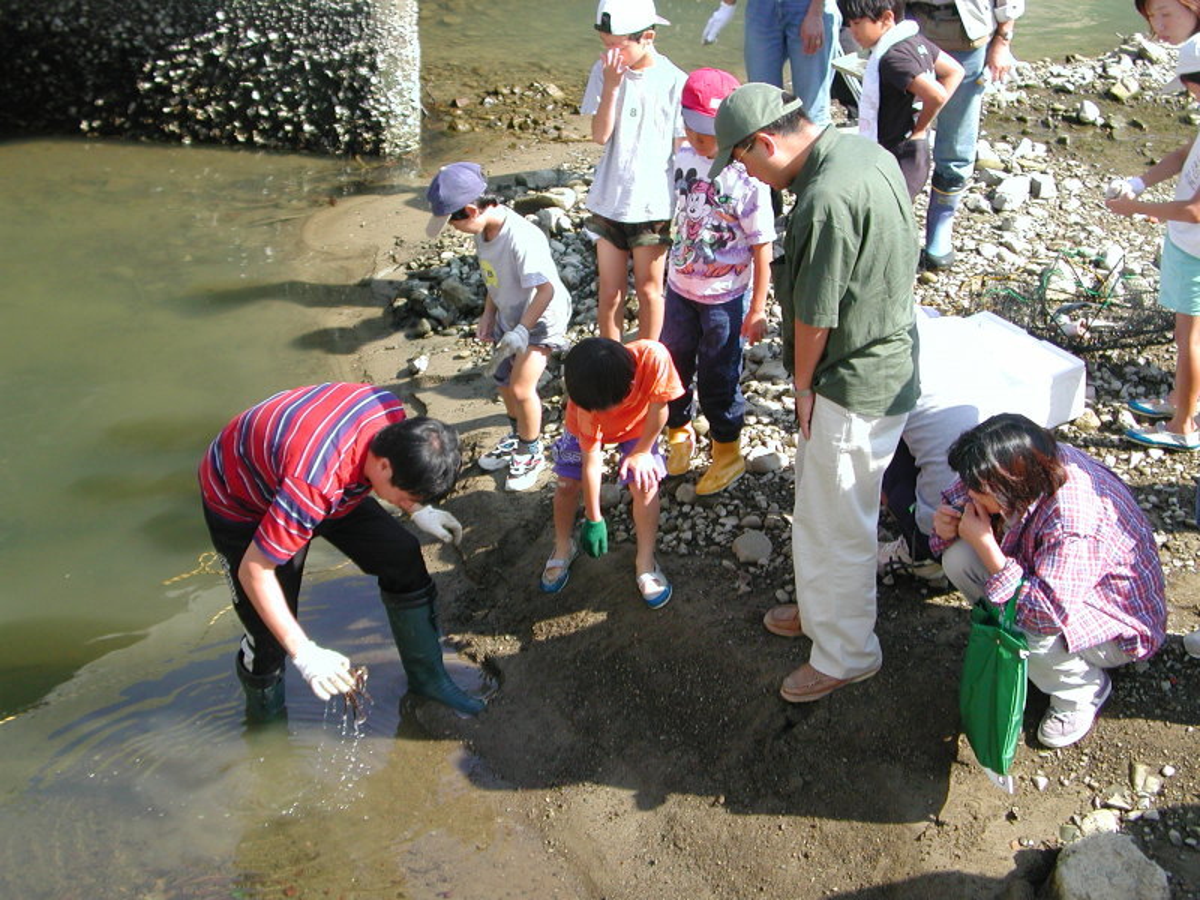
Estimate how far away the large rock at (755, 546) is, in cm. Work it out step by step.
Endpoints: (732, 546), (773, 546)
Actual size ≈ 15.2 cm
Size in the image = 773 - 732 = 41 px
Focal length ≈ 1090 px
Depth = focal length · actual size / size in the image = 1090 · 15.2 / 41 = 404.1 cm
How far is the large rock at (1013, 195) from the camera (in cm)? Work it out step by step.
Endpoints: (991, 194), (1030, 194)
Actual size ≈ 22.4 cm
Size in the image = 1030 - 991 = 39 px
Depth = focal length · actual size / size in the image = 1090 · 22.4 / 39 = 626.1 cm
